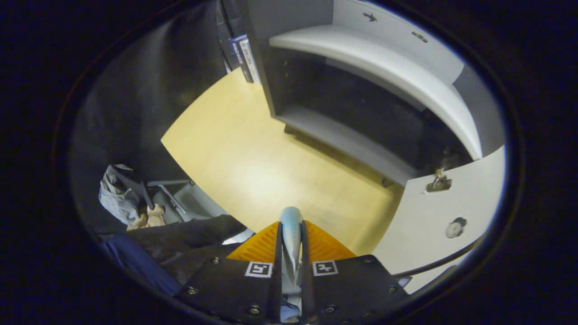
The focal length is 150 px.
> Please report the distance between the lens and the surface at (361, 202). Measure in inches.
13.9 inches
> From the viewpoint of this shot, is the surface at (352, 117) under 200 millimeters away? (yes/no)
No
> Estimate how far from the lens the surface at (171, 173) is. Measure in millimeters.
944 millimeters
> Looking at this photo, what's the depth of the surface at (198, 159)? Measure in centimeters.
42.4 centimeters
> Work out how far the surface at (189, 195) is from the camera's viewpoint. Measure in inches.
52.0 inches
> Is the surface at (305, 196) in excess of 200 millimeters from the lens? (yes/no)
Yes
